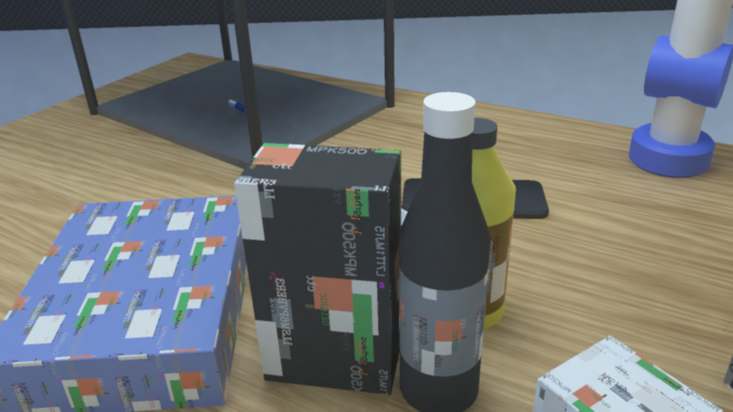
Prompt: what is distance of the box near (324, 263) to the camera
Answer in inches.
Response: Roughly 17.2 inches.

Prompt: Which one is closer up, the spot at (178, 284) or the spot at (339, 253)?
Response: The spot at (339, 253).

Prompt: Where along the depth axis is the bottle near (443, 266), counting from the camera? Answer in inches.
Response: Roughly 15.9 inches.

Prompt: Quick check: how far is the box near (324, 263) from the bottle near (443, 266)? Answer in inches.
Response: Roughly 3.3 inches.

Prompt: does the spot at (712, 242) exceed 44 inches in distance from the camera
Response: No.

